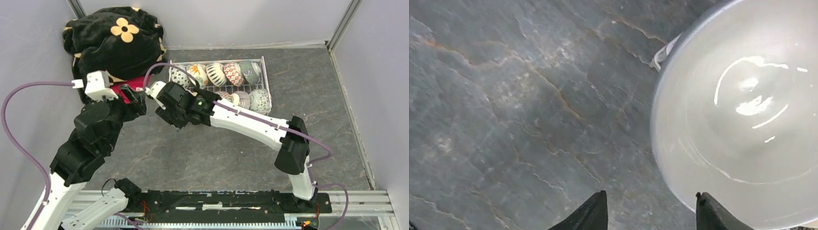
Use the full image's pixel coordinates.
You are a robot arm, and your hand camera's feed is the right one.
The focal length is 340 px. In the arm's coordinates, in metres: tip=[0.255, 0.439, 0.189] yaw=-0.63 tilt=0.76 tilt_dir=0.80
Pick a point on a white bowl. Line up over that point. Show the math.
White bowl: at (786, 138)
Spot straight below the gripper: (628, 156)
Gap right in the picture ≈ 0.077 m
Gap up in the picture ≈ 0.025 m
Picture right, in the arm's axes = (cos(yaw), sin(yaw)) = (cos(-0.63), sin(-0.63)) = (0.808, -0.589)
Picture up, in the arm's axes = (-sin(yaw), cos(yaw)) = (0.589, 0.808)
Move = gap right × picture right + gap up × picture up = 0.077 × (0.808, -0.589) + 0.025 × (0.589, 0.808) = (0.077, -0.025) m
Goal = tip + move = (0.255, 0.439) + (0.077, -0.025) = (0.332, 0.414) m
Distance to move = √(0.077² + (-0.025)²) = 0.081 m
Lined up before the move (within 0.02 m)? 0.081 ≥ 0.02, so no
